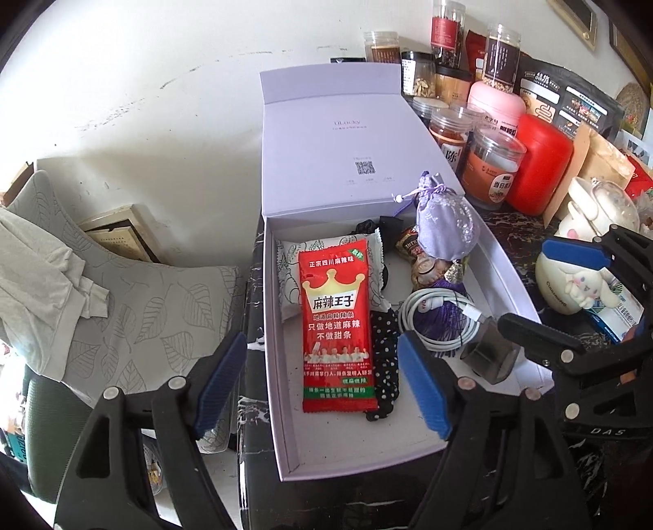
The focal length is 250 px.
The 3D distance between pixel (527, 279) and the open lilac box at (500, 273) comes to 9 cm.
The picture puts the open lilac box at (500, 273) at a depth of 20 cm.
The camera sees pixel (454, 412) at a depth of 6 cm.
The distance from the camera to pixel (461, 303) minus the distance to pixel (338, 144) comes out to -8 cm.
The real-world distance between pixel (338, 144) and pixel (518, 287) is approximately 25 cm.
